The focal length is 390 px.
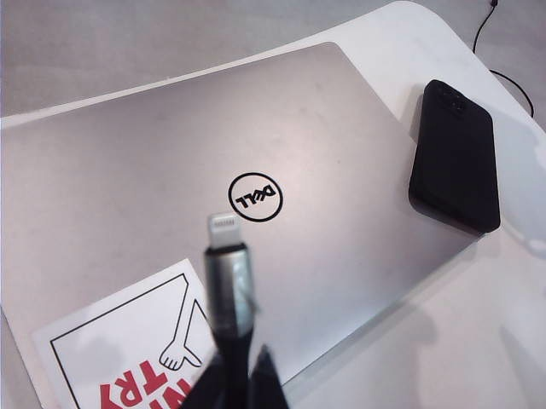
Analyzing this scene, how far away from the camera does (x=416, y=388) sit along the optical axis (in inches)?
10.54

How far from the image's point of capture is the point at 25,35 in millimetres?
1116

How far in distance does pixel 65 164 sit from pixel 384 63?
325 mm

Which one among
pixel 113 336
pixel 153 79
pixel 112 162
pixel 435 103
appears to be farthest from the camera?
pixel 153 79

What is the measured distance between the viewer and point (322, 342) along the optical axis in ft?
0.81

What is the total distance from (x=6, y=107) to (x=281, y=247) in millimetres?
1065

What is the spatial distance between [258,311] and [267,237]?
0.05 metres

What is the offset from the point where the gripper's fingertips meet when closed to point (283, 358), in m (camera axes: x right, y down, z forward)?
(0.011, 0.055, 0.141)

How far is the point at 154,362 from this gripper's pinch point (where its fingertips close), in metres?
0.14

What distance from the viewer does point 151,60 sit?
120.1cm

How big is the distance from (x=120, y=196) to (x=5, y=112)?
992 millimetres

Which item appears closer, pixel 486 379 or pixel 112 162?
pixel 112 162

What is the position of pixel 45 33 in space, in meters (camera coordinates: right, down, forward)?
(-0.688, -0.505, 1.137)

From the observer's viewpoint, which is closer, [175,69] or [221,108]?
[221,108]

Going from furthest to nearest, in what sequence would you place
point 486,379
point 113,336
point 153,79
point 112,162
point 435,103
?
point 153,79 > point 435,103 > point 486,379 > point 112,162 > point 113,336

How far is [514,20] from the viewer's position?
72.99 inches

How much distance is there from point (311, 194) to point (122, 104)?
0.502 ft

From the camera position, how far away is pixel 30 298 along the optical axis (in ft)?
0.70

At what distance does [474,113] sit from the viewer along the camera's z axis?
1.312ft

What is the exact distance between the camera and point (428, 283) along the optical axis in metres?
0.31

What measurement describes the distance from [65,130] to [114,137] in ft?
0.10

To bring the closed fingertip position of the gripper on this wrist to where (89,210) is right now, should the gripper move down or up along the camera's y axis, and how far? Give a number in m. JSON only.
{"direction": "up", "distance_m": 0.035}

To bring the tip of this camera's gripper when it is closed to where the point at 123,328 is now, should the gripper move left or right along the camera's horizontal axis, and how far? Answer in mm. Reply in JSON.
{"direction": "left", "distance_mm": 79}

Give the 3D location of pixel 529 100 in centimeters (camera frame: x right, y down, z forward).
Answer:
(102.1, -43.4, 159.4)

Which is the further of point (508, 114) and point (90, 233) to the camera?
point (508, 114)

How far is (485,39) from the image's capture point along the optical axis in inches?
67.27

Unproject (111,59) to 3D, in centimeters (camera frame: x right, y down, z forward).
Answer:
(-50.4, -43.8, 116.2)
